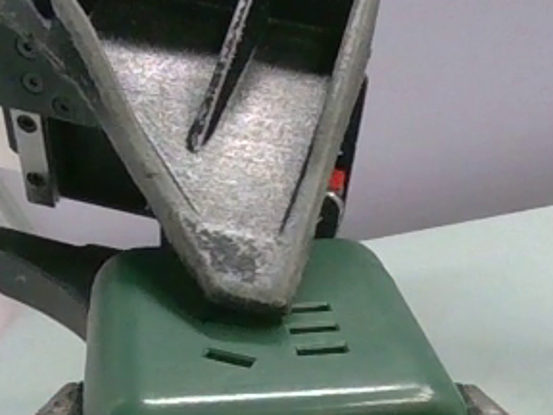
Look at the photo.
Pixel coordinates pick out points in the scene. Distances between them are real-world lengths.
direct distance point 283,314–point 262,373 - 13 mm
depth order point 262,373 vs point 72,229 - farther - point 72,229
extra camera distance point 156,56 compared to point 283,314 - 38 mm
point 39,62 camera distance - 206 mm
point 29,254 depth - 237 mm
